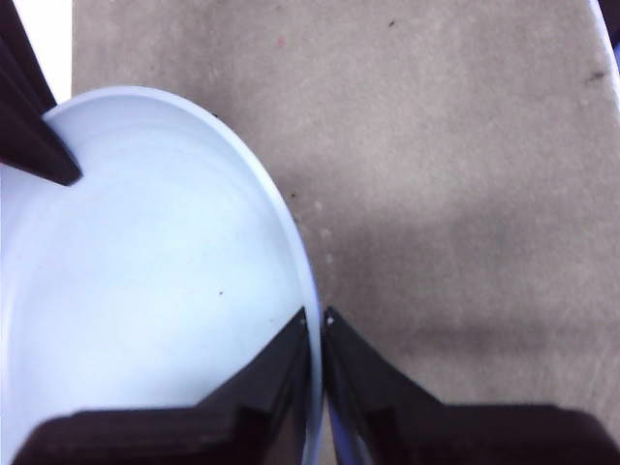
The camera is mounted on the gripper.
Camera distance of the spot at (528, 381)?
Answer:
Approximately 26.6 cm
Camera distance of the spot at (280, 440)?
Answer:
Approximately 8.2 cm
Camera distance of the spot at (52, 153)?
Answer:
Approximately 16.6 cm
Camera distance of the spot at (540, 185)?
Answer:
Approximately 27.1 cm
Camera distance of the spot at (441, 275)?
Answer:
Approximately 30.6 cm
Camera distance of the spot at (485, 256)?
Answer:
Approximately 28.8 cm
